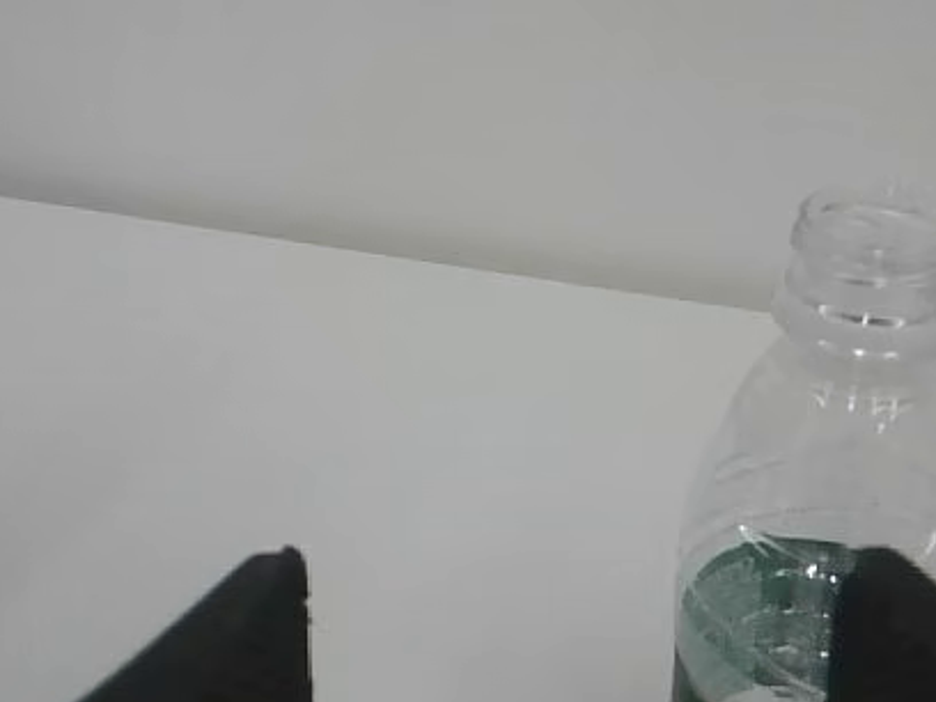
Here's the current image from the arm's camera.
TCP lateral offset to the bottle ... Right by 0.05 m.
gripper approach offset of the bottle ... 0.07 m.
